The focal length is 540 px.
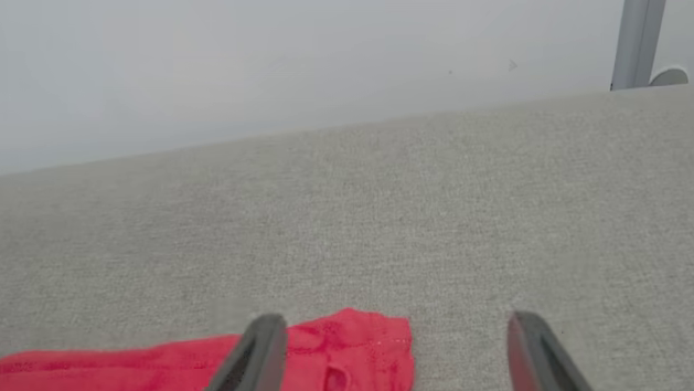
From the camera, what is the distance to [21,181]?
1.411 ft

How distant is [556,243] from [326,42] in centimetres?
34.2

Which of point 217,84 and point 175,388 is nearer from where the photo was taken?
point 175,388

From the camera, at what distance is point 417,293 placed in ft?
0.850

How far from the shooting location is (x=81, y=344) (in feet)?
0.891

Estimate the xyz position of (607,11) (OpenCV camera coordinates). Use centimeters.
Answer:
(25.1, -17.7, 52.0)

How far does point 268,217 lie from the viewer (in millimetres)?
327

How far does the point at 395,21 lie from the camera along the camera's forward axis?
52.7 centimetres

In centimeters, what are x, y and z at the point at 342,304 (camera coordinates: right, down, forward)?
(-0.2, 5.3, 26.2)

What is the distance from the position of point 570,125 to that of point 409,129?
0.110 m

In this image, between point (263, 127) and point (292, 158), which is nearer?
point (292, 158)

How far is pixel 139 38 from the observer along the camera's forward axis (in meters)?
0.538

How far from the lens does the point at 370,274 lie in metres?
0.274

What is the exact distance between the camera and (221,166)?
39.2 centimetres

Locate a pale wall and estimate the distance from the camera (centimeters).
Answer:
[120,3], 51.8 centimeters

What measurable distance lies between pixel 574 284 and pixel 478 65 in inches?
13.85

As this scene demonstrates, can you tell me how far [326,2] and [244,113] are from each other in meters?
0.145

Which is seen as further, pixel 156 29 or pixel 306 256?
pixel 156 29
